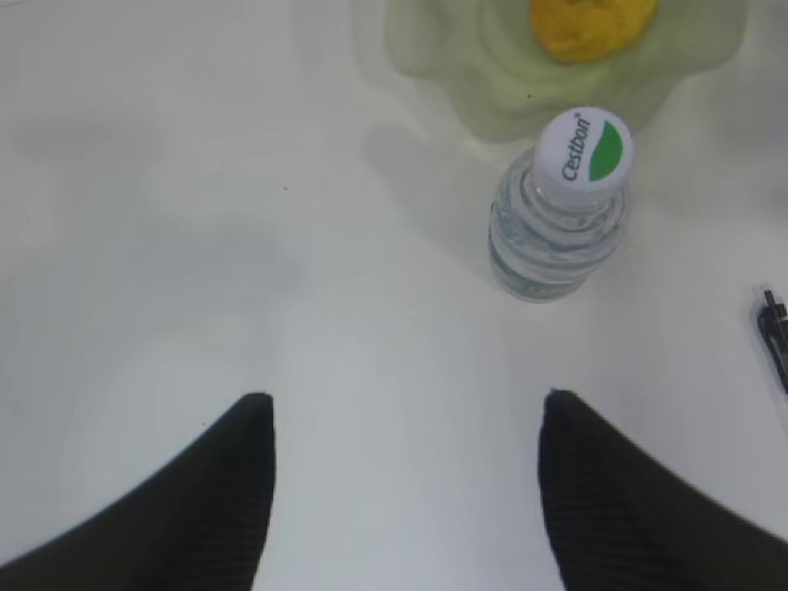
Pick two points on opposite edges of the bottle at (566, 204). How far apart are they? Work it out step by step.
Actual span ≈ 5.3 cm
Edge pixels: (497, 193), (624, 214)
Span in the image = √((624 − 497)² + (214 − 193)²) = 129 px
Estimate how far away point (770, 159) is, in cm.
36.6
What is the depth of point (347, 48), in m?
0.42
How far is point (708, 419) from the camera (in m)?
0.35
